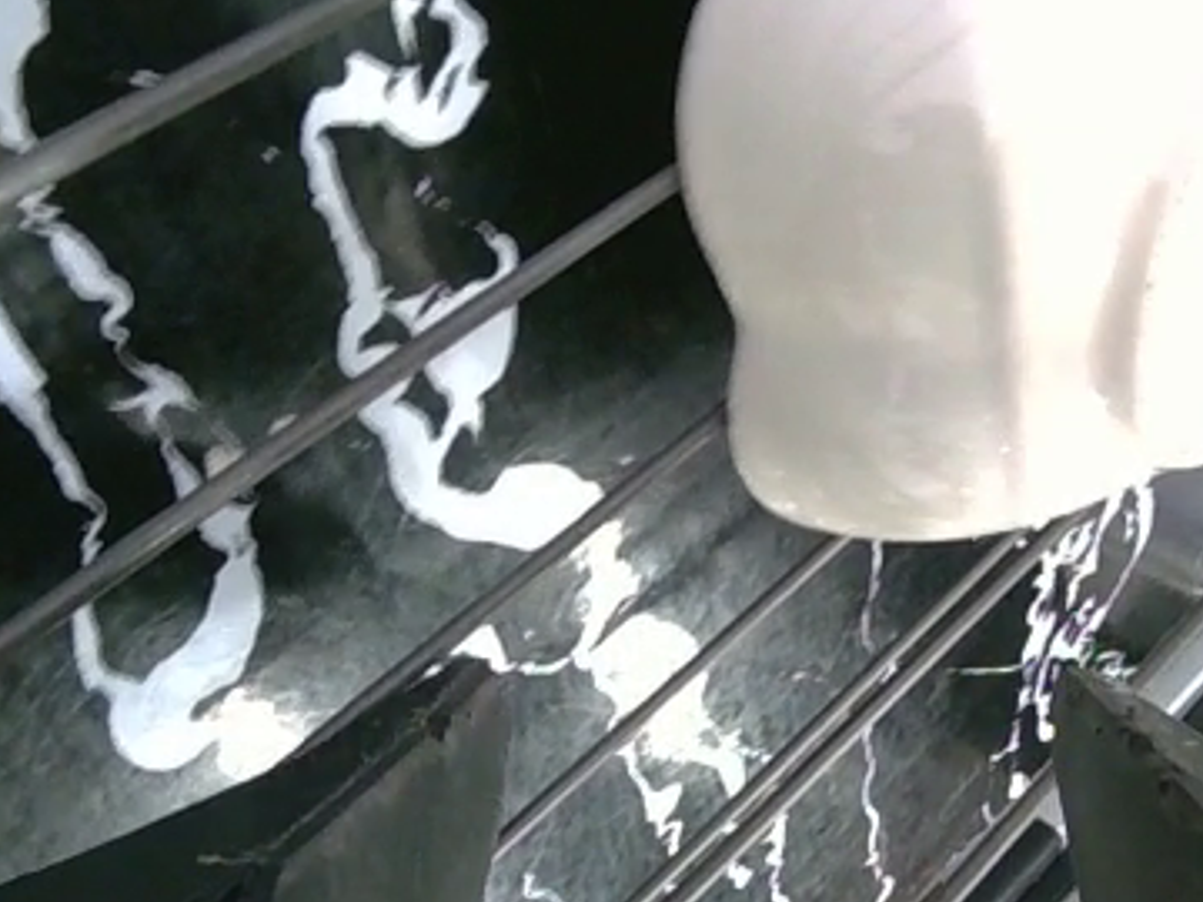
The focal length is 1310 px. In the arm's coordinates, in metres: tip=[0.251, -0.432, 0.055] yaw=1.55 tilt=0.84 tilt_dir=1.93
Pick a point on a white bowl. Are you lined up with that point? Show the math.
White bowl: at (1034, 108)
Going straight down, the gripper lands at: (555, 540)
Gap right in the image ≈ 0.019 m
Gap up in the image ≈ 0.065 m
Image right, in the arm's axes = (cos(yaw), sin(yaw)) = (cos(1.55), sin(1.55)) = (0.021, 1.000)
Image up, in the arm's axes = (-sin(yaw), cos(yaw)) = (-1.000, 0.021)
Move = gap right × image right + gap up × image up = 0.019 × (0.021, 1.000) + 0.065 × (-1.000, 0.021) = (-0.065, 0.020) m
Target = tip + move = (0.251, -0.432) + (-0.065, 0.020) = (0.186, -0.412) m
Length of the move = √((-0.065)² + 0.020²) = 0.068 m
Lined up (within 0.02 m)? 0.068 ≥ 0.02, so no
